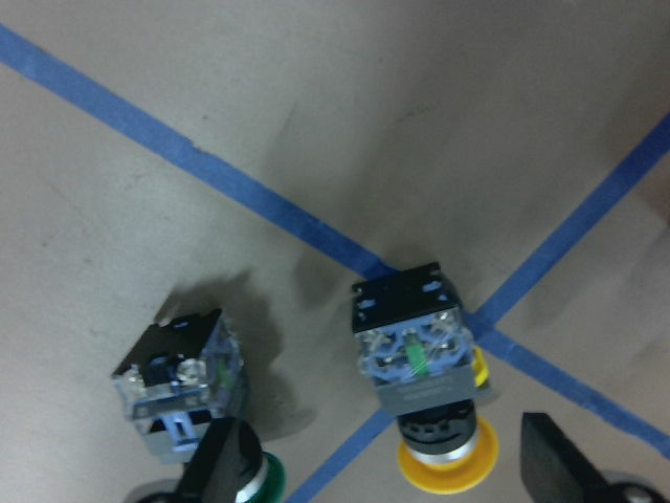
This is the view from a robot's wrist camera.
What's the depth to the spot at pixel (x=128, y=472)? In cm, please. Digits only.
22.5
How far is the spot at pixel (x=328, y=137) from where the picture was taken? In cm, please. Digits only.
15.1
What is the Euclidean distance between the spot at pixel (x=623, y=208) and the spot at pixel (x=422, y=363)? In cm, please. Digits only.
8.6
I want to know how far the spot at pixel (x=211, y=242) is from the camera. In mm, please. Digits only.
168
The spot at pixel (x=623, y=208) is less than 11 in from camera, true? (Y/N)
Y
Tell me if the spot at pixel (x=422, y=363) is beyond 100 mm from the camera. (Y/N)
Y
